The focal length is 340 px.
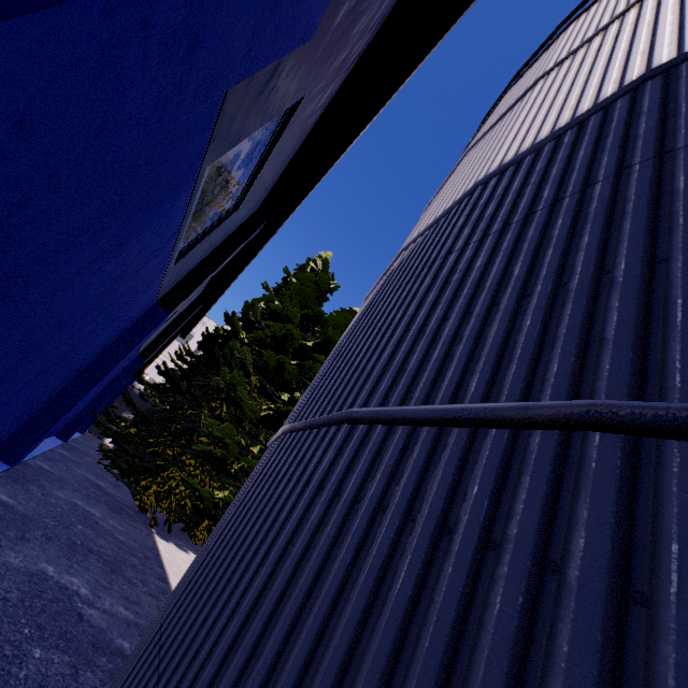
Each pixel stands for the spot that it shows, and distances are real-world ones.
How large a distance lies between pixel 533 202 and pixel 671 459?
2205 millimetres

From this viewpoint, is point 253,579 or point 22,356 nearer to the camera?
point 253,579

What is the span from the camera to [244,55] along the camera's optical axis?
85.0 inches

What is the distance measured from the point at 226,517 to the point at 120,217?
11.4ft

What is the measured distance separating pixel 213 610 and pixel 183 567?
345 inches

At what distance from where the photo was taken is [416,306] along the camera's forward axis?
2.82 metres

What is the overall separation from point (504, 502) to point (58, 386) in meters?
10.1

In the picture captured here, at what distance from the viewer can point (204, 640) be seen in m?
1.90

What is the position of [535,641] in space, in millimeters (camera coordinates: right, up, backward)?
(491, -760, -879)

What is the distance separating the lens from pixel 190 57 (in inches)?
68.6

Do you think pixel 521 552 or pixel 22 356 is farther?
pixel 22 356

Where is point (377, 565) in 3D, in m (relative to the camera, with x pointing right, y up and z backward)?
(0.14, -0.89, -1.38)

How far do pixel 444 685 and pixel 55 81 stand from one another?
90.8 inches

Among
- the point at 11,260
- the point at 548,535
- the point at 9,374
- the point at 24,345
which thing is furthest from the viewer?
the point at 9,374

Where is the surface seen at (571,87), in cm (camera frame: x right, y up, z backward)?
(258, 291, -390)

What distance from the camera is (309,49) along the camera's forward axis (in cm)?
457

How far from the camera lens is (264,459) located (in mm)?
3785

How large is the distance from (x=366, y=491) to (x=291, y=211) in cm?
1141

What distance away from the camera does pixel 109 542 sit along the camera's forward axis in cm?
732

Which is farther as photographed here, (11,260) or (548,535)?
(11,260)

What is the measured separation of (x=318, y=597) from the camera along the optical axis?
4.86 feet

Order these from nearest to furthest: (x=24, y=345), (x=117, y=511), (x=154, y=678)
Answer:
(x=154, y=678)
(x=24, y=345)
(x=117, y=511)

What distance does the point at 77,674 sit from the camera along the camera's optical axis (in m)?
3.34
